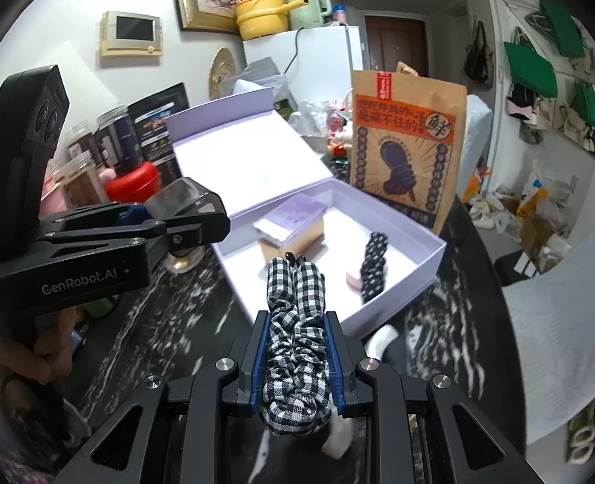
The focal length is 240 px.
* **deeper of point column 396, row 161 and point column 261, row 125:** point column 261, row 125
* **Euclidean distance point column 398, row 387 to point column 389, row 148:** 30.7cm
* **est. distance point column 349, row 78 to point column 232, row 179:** 82.8cm
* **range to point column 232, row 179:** 36.5cm
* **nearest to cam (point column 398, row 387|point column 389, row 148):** point column 398, row 387
